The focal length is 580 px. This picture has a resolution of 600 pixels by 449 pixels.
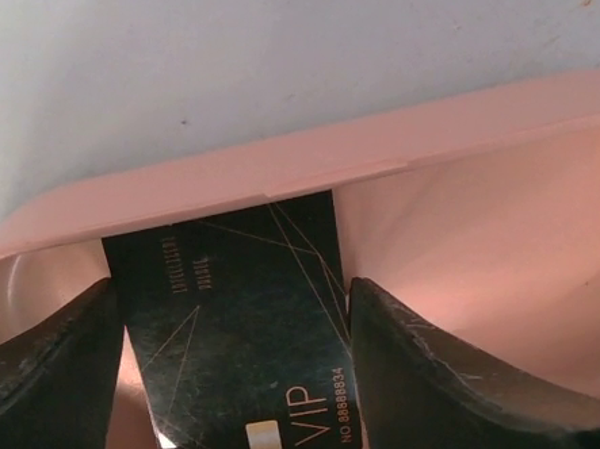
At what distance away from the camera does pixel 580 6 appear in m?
0.140

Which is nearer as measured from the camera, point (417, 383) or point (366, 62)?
point (417, 383)

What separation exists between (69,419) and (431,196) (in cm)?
9.8

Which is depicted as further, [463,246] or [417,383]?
[463,246]

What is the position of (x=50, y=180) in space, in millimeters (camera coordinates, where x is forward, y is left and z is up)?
(141, 63, 11)

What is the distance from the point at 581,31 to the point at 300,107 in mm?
68

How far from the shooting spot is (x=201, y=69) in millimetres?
135

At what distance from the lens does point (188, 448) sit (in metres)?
0.151

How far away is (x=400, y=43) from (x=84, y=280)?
0.097m

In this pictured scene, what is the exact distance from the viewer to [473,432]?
6.7 centimetres

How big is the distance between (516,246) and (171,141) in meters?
0.093

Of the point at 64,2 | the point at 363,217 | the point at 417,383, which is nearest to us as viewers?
the point at 417,383

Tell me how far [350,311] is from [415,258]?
0.087 ft

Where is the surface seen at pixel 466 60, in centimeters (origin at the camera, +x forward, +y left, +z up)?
(14.2, -3.9, 3.9)

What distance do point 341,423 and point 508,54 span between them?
3.95 inches

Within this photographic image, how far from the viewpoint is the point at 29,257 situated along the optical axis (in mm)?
141

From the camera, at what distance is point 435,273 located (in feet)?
0.518

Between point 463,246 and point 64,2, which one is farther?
point 463,246

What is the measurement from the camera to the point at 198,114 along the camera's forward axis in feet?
0.455

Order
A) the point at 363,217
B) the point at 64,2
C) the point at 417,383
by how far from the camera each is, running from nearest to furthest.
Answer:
the point at 417,383, the point at 64,2, the point at 363,217

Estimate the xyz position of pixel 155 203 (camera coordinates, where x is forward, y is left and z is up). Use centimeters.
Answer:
(11.0, 2.8, 0.4)

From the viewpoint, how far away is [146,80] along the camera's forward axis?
134 millimetres

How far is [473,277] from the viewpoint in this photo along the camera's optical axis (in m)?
0.160
